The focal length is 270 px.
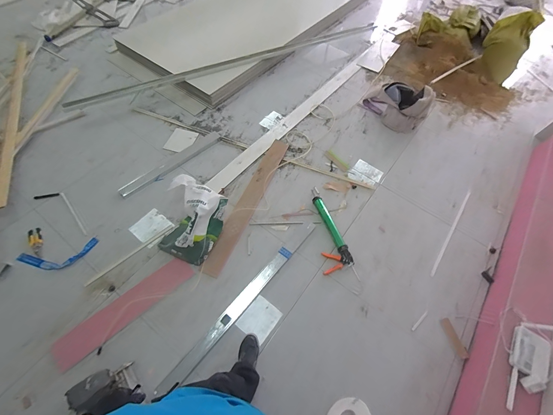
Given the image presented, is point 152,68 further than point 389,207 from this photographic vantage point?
Yes

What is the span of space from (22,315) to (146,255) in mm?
545

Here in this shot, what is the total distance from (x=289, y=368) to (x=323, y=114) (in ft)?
5.569

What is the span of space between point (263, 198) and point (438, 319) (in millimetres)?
1140

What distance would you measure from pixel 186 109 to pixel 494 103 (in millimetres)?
2327

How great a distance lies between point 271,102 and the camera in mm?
2077

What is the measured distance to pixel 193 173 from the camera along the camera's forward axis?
5.711ft

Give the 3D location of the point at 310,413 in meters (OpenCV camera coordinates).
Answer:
(0.142, 0.855, 1.121)

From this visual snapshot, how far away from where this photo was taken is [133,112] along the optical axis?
6.279 ft

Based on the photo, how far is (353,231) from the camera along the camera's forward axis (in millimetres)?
1622

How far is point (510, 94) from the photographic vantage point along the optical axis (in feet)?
6.865

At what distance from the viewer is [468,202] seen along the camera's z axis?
5.568 ft

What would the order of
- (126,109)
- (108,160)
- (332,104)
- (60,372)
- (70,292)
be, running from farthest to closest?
(332,104), (126,109), (108,160), (70,292), (60,372)

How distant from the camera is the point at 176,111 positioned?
1.996 m

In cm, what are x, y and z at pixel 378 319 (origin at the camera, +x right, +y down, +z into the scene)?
(51.4, 56.6, 136.0)

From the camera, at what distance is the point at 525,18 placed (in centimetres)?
185.5

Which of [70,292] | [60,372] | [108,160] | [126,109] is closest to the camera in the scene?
[60,372]

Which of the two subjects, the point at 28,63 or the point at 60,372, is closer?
the point at 60,372

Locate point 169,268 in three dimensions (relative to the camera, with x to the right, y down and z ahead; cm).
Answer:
(-55.4, 31.6, 139.5)

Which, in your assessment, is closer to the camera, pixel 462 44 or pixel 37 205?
pixel 37 205

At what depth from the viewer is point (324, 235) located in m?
1.586

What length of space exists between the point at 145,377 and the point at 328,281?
93.0cm

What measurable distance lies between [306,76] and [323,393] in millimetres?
2150
